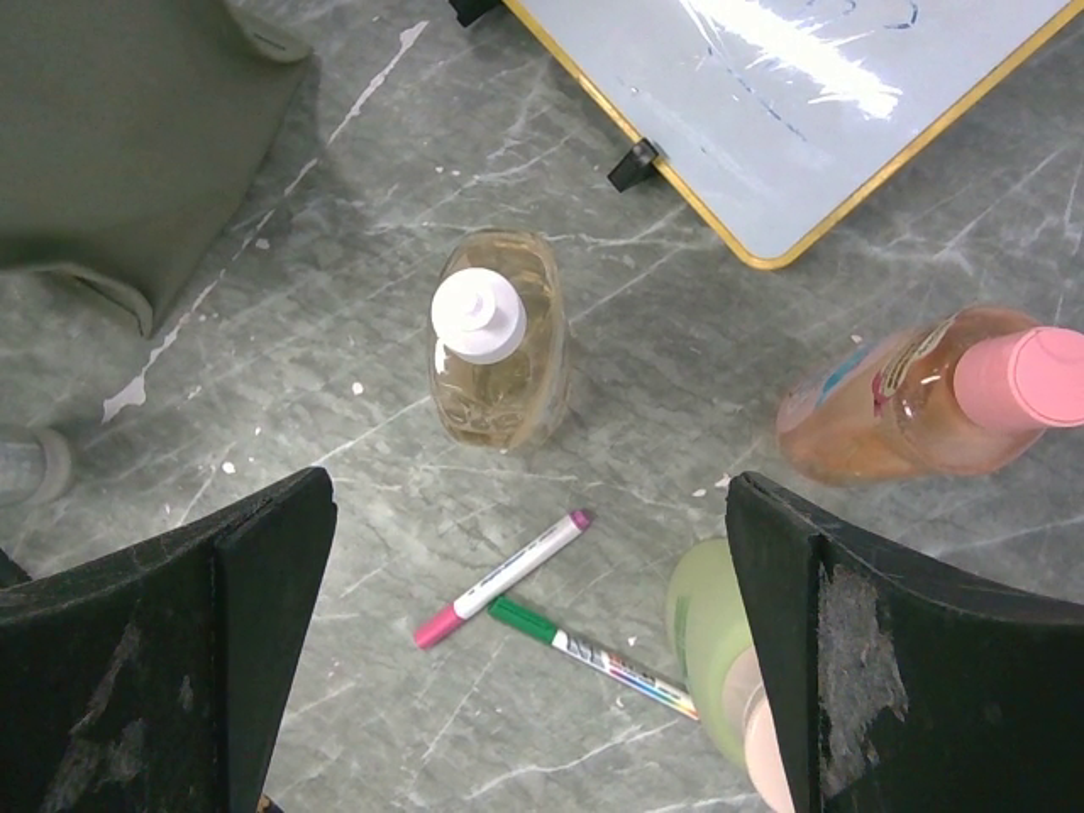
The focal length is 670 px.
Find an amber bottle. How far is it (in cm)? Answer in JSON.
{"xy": [493, 348], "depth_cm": 22.4}
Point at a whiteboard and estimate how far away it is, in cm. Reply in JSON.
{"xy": [796, 102], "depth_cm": 33.9}
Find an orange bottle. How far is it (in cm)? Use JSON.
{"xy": [907, 398], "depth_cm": 23.0}
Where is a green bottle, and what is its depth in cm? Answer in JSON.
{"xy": [712, 619], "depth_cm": 27.6}
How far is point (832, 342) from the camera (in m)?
0.392
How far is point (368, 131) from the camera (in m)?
0.421
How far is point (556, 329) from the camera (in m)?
0.266
